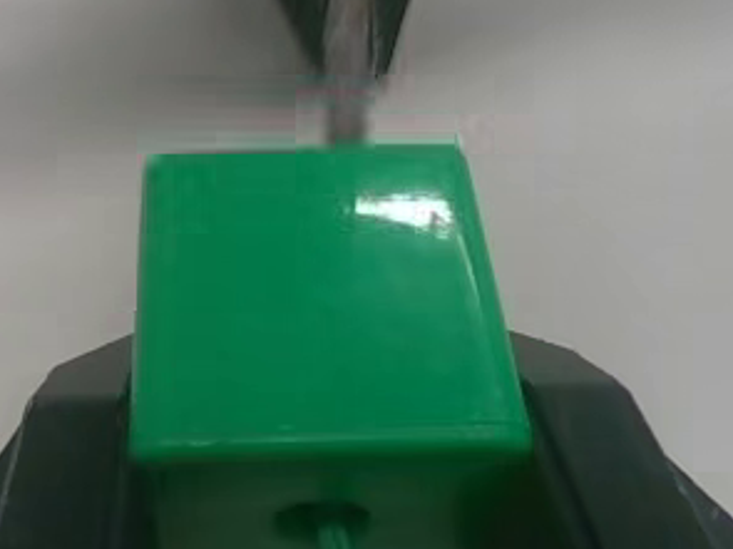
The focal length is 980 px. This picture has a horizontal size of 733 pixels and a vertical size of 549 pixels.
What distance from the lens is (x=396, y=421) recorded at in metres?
0.07

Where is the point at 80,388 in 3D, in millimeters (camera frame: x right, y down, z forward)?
(-23, 9, 76)

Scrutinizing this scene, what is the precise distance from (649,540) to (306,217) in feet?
0.12

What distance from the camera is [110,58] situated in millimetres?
133

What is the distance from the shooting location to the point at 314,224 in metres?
0.08

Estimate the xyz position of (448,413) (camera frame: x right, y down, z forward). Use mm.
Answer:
(6, 10, 72)

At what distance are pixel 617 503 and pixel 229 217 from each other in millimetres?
37

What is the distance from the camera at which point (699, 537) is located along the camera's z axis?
0.07 m

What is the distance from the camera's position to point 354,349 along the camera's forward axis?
2.92 inches

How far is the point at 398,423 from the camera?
0.233 ft

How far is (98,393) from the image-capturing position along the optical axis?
0.07 m

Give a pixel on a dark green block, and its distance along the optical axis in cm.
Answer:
[321,324], 7.5 cm

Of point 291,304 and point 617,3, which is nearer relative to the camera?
point 291,304

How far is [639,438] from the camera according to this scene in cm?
7.4

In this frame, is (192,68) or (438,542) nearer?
(438,542)
